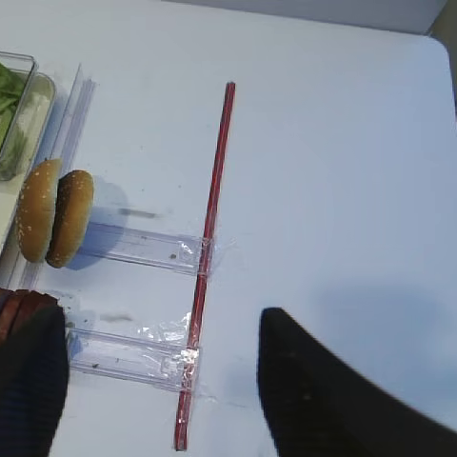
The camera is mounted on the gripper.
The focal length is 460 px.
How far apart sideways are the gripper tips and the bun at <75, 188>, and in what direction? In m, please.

left: 0.075

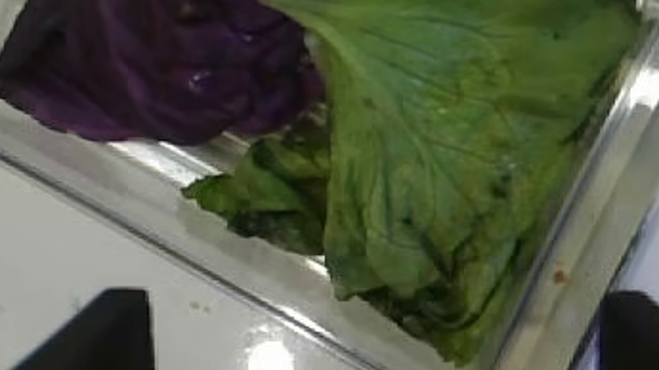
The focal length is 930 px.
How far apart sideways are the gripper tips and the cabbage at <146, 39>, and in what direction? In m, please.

left: 0.066

